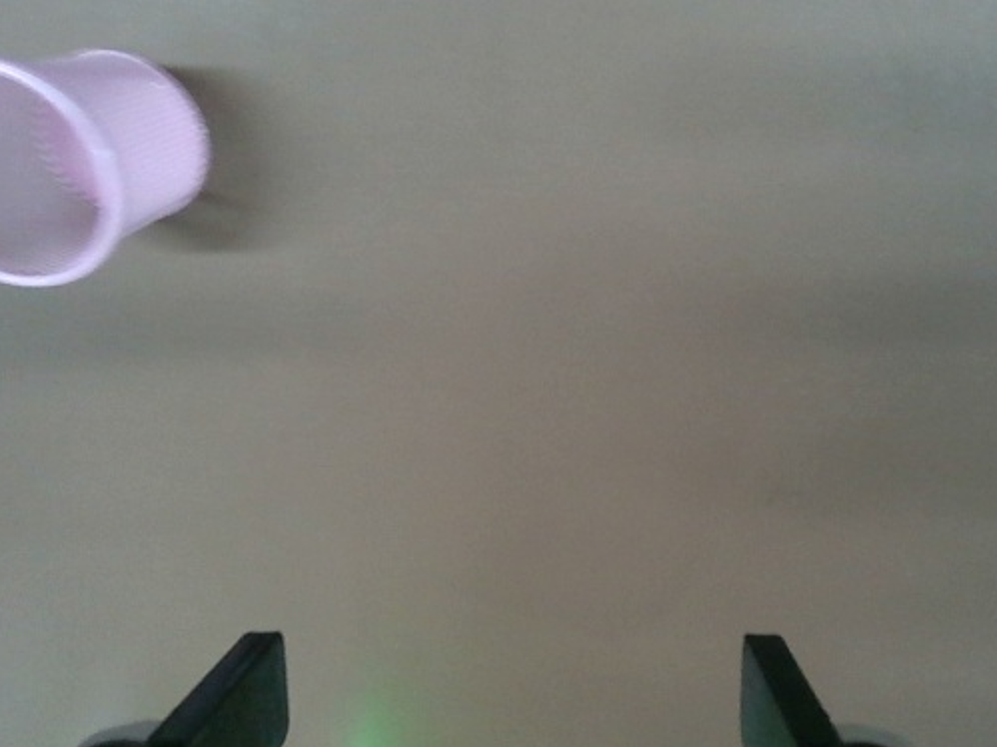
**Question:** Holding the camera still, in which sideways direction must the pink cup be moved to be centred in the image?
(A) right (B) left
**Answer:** A

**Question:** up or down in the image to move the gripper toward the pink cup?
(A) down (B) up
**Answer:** B

